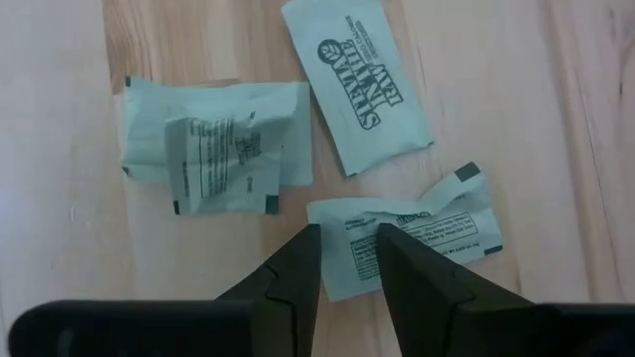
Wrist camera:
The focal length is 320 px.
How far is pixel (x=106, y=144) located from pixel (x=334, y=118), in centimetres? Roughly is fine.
8 cm
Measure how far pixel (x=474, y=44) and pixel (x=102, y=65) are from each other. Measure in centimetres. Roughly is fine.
13 cm
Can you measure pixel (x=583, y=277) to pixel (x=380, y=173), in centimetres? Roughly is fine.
8 cm
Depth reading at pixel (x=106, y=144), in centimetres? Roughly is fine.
11 cm
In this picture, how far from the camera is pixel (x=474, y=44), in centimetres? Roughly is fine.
12 cm
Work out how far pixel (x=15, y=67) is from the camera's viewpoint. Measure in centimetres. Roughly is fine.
11 cm
